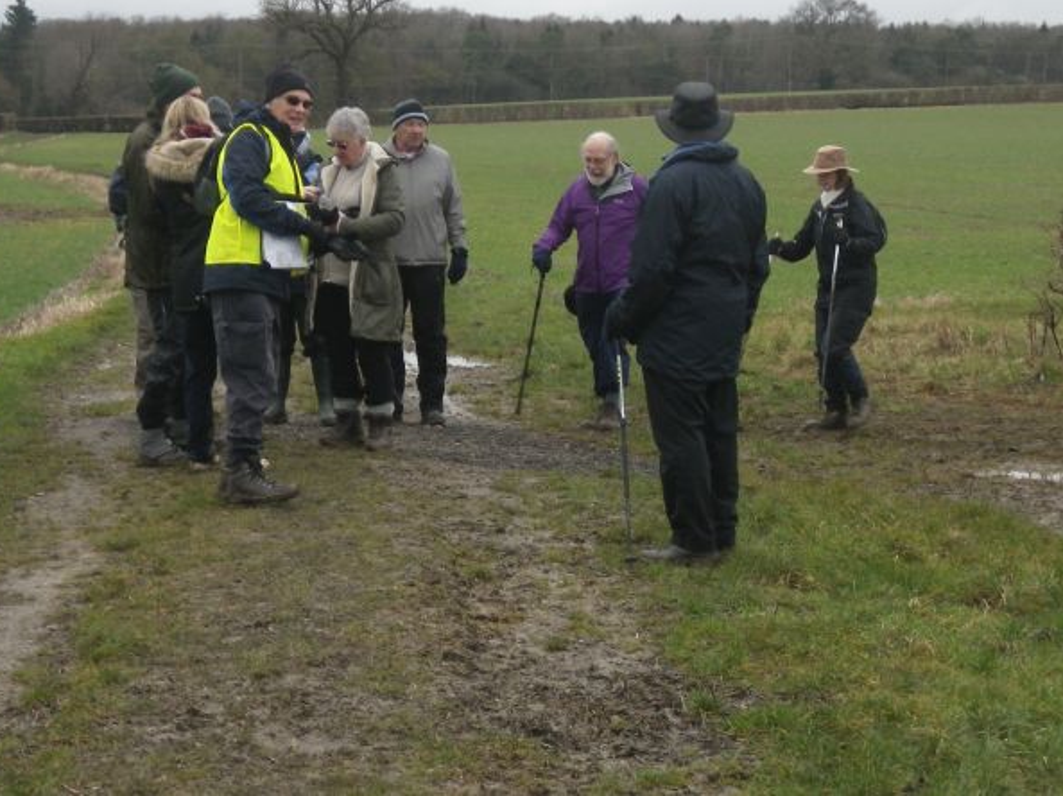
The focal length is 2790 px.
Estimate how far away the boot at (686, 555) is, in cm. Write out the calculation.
Opposite edges: (638, 550), (720, 560)
Real span ≈ 30.6 cm
Span in pixels = √((720 − 638)² + (560 − 550)²) = 83 px
Depth = focal length × real span / span in pixels = 2790 × 30.6 / 83 = 1028.6 cm
